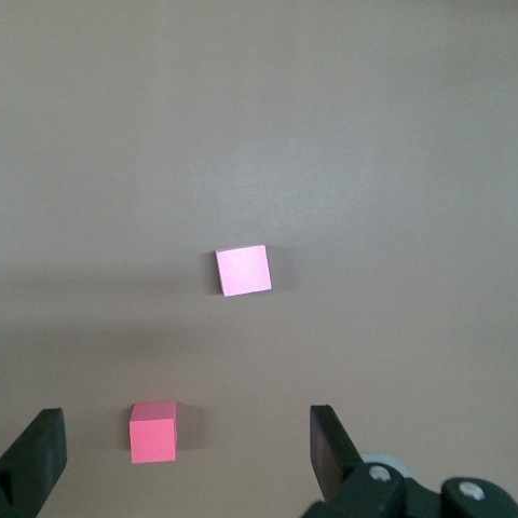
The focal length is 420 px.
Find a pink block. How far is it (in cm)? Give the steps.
Location: (152, 421)
Opposite edges: (153, 401), (153, 461)
Apparent size = 461 - 401 = 60 px
Real size: about 7.9 cm
Distance = focal length * real size / apparent size = 420 * 7.9 / 60 = 55.3 cm
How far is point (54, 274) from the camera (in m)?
0.60
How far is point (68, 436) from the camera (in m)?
0.61
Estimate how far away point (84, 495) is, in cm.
62.0
